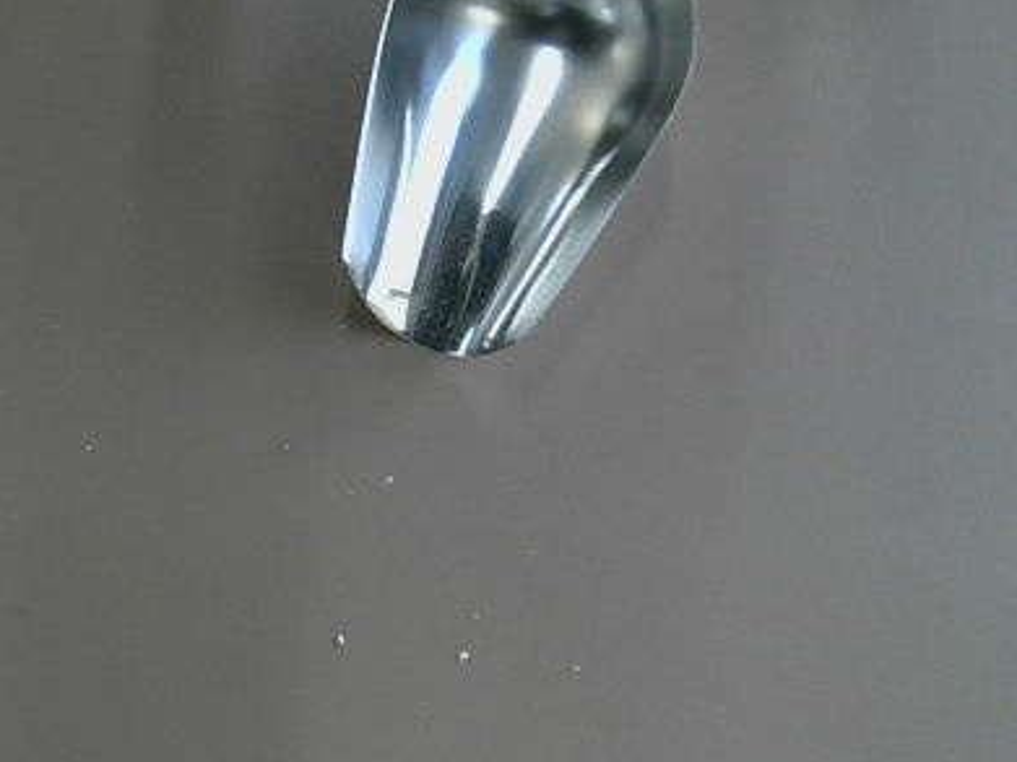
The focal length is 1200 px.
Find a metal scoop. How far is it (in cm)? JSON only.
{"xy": [531, 71], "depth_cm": 39.3}
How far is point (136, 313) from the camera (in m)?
0.41
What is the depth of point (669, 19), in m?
0.38
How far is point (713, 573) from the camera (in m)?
0.40
